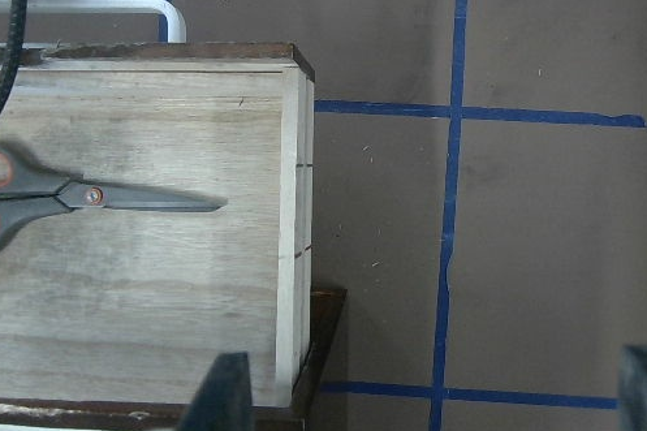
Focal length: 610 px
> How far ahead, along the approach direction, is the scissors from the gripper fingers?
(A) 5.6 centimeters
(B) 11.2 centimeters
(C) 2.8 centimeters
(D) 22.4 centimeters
D
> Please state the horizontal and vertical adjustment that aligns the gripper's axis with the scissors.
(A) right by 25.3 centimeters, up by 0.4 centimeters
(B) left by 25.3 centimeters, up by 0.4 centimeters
B
